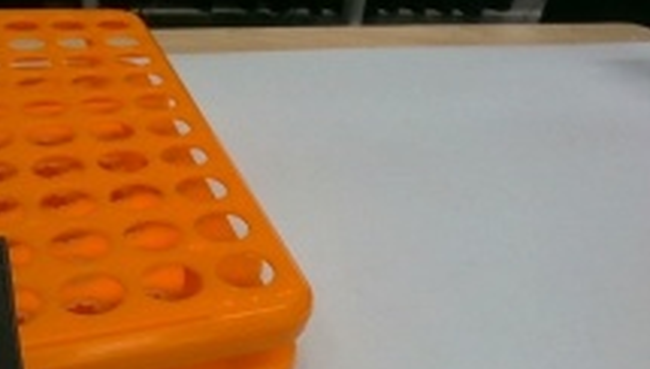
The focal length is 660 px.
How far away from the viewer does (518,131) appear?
42.8 centimetres

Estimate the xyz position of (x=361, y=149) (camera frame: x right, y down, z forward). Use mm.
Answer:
(19, -19, 373)

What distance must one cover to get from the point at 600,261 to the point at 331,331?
147 mm

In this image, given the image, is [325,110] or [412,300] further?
[325,110]

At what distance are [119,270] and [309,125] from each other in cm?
21.6

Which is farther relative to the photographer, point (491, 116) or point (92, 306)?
point (491, 116)

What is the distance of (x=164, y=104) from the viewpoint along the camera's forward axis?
28.4cm

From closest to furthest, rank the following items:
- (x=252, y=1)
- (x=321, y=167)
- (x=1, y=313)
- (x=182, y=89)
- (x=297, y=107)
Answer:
(x=1, y=313)
(x=182, y=89)
(x=321, y=167)
(x=297, y=107)
(x=252, y=1)

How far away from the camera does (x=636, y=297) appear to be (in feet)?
0.982

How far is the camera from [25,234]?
192 mm

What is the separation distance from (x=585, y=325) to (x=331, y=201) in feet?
0.413

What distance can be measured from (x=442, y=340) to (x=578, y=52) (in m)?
0.404

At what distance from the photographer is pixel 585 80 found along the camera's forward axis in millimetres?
529

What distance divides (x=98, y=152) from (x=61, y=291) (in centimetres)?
7.5

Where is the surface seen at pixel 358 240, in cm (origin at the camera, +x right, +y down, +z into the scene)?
(1.5, 2.6, 30.0)

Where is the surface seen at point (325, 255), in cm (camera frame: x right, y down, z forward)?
(0.0, 3.1, 28.6)

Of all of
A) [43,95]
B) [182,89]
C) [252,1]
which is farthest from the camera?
[252,1]

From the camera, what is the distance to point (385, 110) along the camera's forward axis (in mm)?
422

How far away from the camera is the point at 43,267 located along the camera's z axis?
182 mm

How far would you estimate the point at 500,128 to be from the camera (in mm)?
426

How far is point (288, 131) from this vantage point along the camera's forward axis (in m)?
0.378

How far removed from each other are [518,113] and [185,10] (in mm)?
1945

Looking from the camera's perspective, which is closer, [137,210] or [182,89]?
[137,210]
